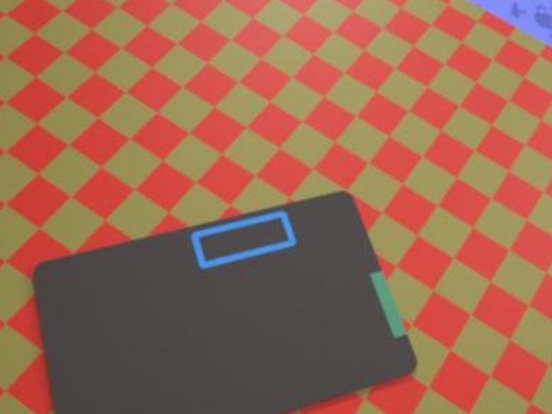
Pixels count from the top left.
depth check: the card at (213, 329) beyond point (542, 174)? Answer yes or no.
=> no
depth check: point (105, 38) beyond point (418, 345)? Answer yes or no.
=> yes
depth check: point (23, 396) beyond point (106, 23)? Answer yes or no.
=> no
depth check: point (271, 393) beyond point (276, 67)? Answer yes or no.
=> no
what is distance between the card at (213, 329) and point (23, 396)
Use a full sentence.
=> The distance of the card at (213, 329) from point (23, 396) is about 1.8 in.
